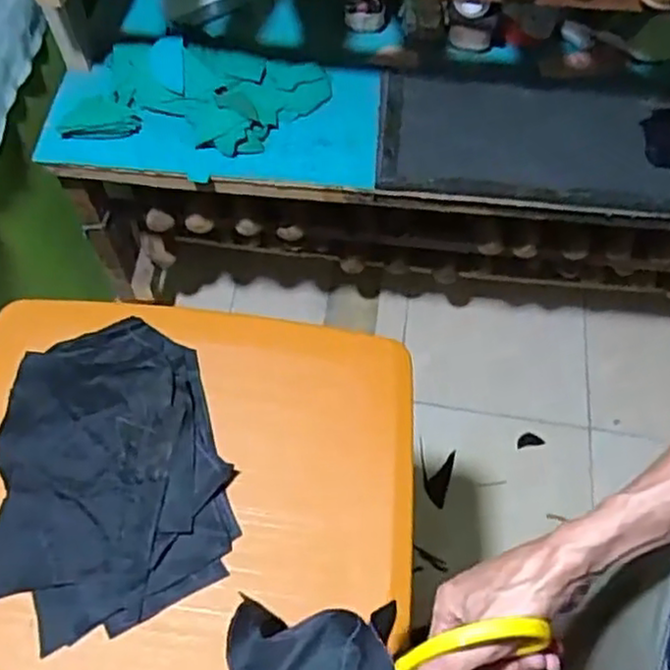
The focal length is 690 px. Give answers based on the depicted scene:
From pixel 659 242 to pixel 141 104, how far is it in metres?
0.888

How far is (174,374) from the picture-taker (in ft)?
2.360

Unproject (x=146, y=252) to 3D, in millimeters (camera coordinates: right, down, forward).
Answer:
(-370, -163, 1339)

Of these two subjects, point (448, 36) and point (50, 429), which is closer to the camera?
point (50, 429)

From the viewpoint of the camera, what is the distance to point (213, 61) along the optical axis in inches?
41.07

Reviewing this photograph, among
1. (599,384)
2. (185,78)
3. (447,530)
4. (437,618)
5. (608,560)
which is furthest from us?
(599,384)

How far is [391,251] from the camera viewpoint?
1.370 meters

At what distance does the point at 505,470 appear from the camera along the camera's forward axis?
146.1 cm

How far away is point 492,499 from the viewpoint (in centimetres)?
143.3

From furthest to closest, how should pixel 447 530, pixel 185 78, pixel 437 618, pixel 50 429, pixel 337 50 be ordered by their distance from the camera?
pixel 447 530, pixel 337 50, pixel 185 78, pixel 50 429, pixel 437 618

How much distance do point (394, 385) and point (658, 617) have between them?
321mm

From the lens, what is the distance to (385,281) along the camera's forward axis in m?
1.654

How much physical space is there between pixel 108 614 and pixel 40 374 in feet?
0.848

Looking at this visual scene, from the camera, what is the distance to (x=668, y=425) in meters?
1.520

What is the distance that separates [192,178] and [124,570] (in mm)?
586

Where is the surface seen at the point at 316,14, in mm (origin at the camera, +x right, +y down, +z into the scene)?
(-31, -546, 1135)

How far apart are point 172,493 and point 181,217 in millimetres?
736

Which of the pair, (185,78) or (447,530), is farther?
(447,530)

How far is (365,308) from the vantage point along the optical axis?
1690 millimetres

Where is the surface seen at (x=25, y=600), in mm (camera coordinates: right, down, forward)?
(-280, 238, 634)

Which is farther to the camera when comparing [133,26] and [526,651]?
[133,26]

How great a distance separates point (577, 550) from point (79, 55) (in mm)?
1054

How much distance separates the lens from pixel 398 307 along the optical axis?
1604 mm
